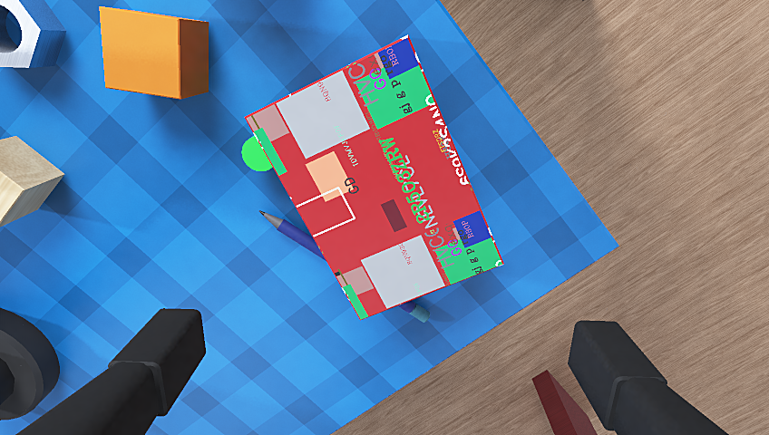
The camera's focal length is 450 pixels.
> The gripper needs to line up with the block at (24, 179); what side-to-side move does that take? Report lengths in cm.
21.0 to the left
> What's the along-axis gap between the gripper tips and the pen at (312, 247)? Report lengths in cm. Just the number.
17.6
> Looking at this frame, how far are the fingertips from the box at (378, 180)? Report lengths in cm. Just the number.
9.9
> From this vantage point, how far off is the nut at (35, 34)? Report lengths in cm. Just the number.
23.7
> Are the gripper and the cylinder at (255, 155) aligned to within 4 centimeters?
nope
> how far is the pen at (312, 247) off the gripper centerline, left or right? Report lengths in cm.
5.0 to the left
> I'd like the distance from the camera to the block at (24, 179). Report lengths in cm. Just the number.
25.8
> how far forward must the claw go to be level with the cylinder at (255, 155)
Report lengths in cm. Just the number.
15.4
